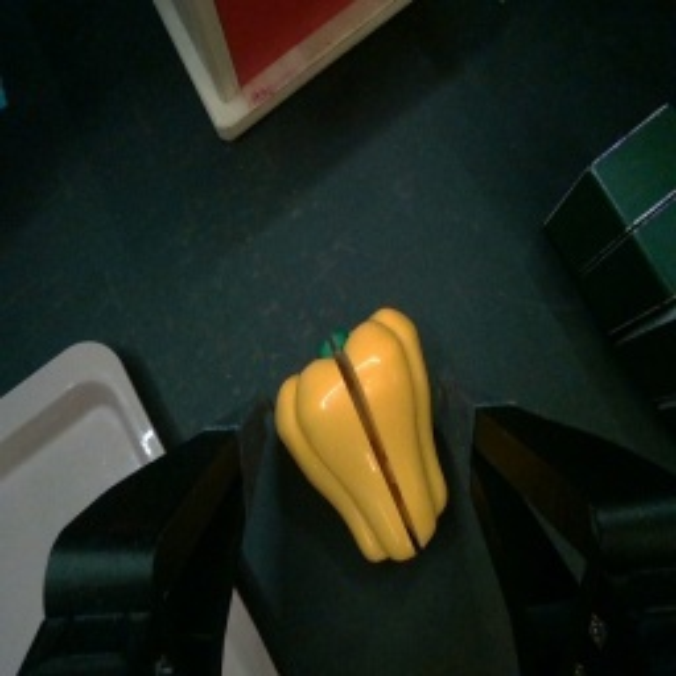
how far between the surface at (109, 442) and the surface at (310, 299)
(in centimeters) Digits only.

8.9

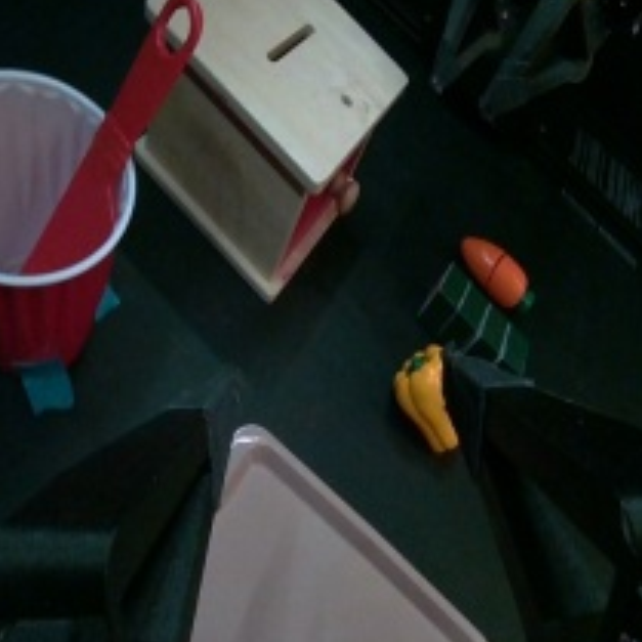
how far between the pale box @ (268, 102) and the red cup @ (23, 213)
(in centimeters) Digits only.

16.1

